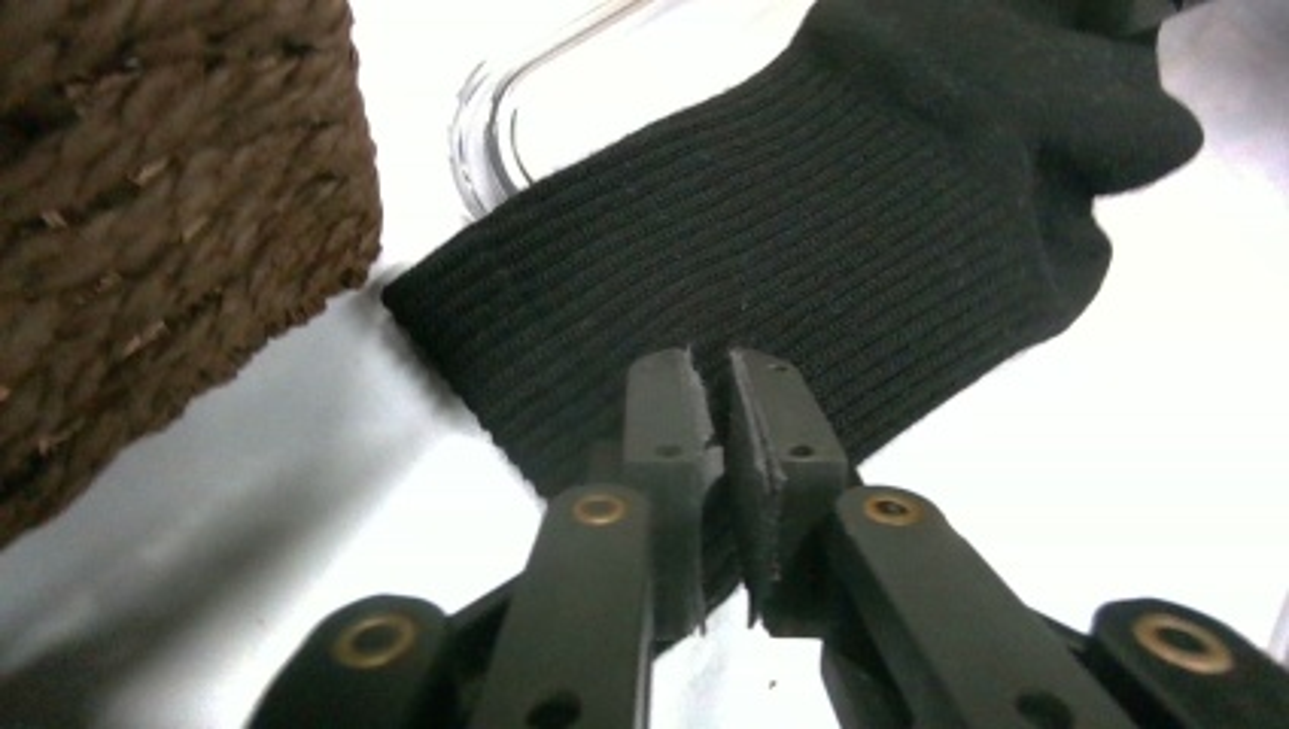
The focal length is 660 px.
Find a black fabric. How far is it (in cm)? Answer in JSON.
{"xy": [840, 223], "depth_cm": 11.4}
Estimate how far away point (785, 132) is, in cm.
12.1
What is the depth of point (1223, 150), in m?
0.190
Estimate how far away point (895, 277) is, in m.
0.112
